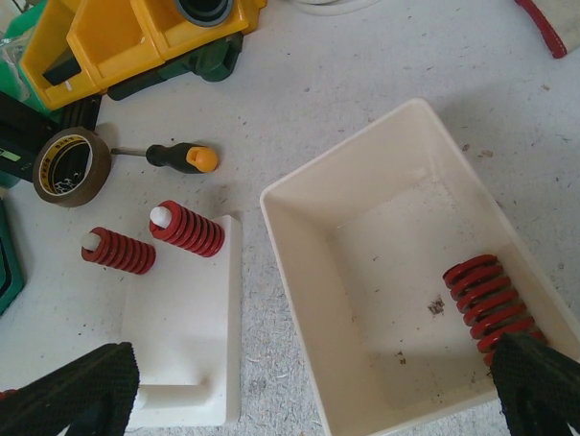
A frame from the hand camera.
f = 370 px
i need the depth for the red coil spring near x=190, y=230
Give it in mm. No need to be exact. Reply in plain English. It's about 275 mm away.
In the approach direction, what's the distance between the fingertips and the screwdriver near x=186, y=157? Give it in mm. No need to be exact. Reply in plain English. About 266 mm.
how far is the red coil spring near x=190, y=230 off the gripper centerline, left or right? Give it in mm. No need to be exact. Reply in plain English. It comes to 88 mm left.
Do I correct left or right to get aligned with the screwdriver near x=186, y=157? Reply in plain English. Looks like left.
The white base plate near x=182, y=314: how far in front of the fingers, along the direction the hand points? Give it in mm. No need to be exact. Reply in plain English. 162 mm or so.
how far is the white base plate near x=182, y=314 off the gripper centerline, left or right? Give it in mm. No need to be exact. Reply in plain English. Probably 101 mm left.
